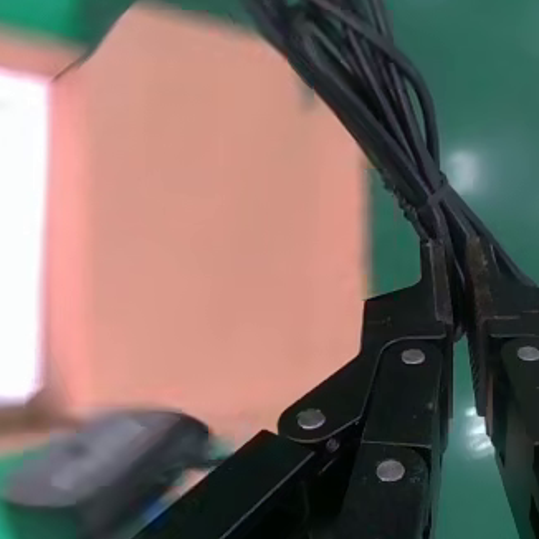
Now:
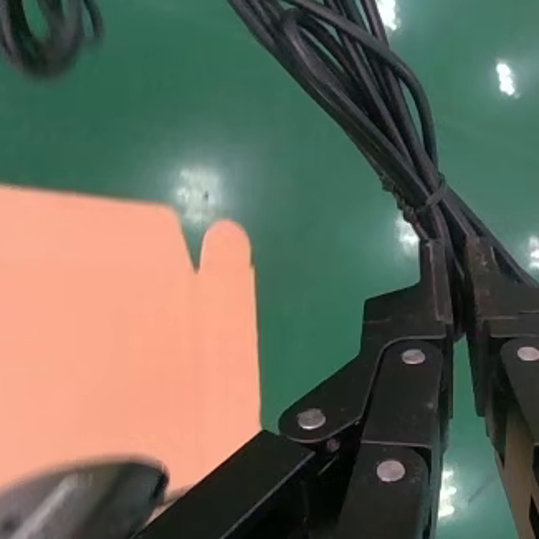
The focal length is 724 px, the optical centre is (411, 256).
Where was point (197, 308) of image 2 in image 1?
[298, 172]
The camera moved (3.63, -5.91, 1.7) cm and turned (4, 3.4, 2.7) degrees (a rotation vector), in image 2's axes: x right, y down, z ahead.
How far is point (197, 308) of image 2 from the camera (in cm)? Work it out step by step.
Match in image 1: (298, 172)
Lens distortion: small
Corrected for the turn = (298, 172) rotated by (-4, -3.4, -2.7) degrees = (252, 229)
Shift in y = 229 - 308 = -79 px
Pixels from centre = 229 - 256 = -27 px
Depth = (focal length · move down - pixels from centre · move ahead) / shift = (724 · (-5.91) - (-27) · 1.7) / (-79) = (-4278.84 - (-45.9)) / (-79) = -4232.94 / (-79) = 53.6 cm
